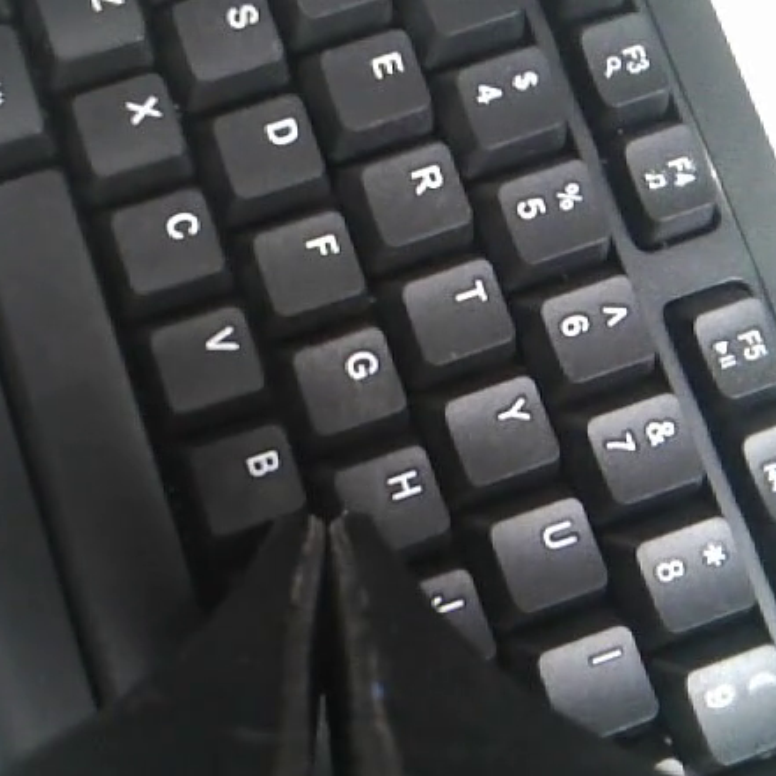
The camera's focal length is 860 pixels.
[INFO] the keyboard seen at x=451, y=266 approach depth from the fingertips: 0.03 meters
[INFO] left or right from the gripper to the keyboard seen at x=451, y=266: Right
